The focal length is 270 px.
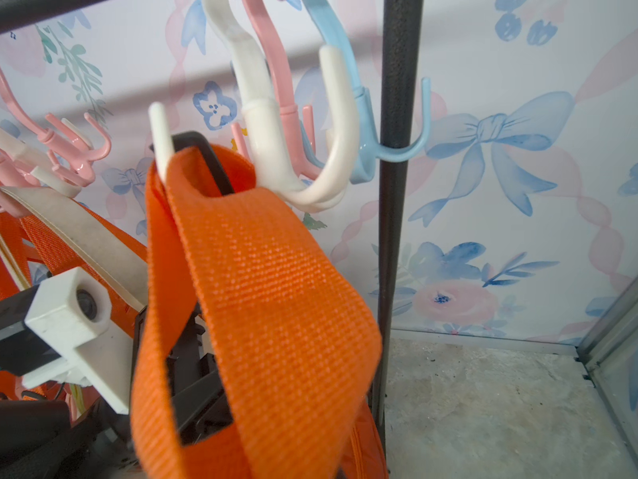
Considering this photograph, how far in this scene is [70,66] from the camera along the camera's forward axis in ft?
1.189

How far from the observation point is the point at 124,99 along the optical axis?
382 mm

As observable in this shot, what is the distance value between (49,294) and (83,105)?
16.19 inches

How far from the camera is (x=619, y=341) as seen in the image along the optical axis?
0.466 meters

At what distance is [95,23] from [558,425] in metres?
0.868

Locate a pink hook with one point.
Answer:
(283, 94)

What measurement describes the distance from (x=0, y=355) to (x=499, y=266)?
1.874ft

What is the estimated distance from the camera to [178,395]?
0.508 feet

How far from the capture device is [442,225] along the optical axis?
0.432m

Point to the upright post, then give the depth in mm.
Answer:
[396,208], 168 mm

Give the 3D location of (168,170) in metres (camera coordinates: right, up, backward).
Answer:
(-0.047, 0.020, -0.079)

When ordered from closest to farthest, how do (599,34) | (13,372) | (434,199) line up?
(13,372)
(599,34)
(434,199)

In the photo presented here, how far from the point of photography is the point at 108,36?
1.095 feet

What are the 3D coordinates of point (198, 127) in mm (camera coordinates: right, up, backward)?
(-184, 157, -394)

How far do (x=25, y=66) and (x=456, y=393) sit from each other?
62.8 centimetres

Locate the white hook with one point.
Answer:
(263, 124)

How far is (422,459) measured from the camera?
1.447 ft

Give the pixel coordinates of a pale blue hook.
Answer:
(367,137)

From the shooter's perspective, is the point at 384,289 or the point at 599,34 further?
the point at 599,34

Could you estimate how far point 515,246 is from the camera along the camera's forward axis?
432 millimetres

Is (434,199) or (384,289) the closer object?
(384,289)
